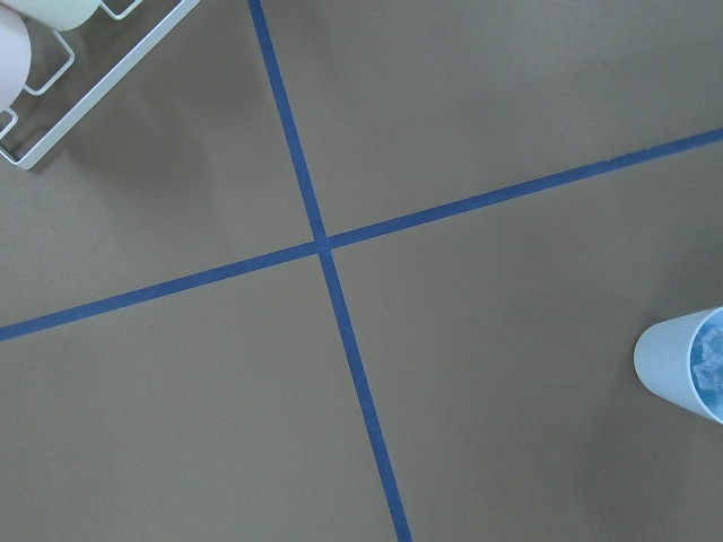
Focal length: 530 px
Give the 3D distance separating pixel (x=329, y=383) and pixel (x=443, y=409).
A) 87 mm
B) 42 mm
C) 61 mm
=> A)
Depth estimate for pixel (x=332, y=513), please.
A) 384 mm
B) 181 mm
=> A)
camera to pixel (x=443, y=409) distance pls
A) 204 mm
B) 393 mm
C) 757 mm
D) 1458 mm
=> B)
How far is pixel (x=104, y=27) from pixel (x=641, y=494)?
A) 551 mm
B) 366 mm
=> A)
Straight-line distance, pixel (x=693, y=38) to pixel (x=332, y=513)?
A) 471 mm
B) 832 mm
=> A)
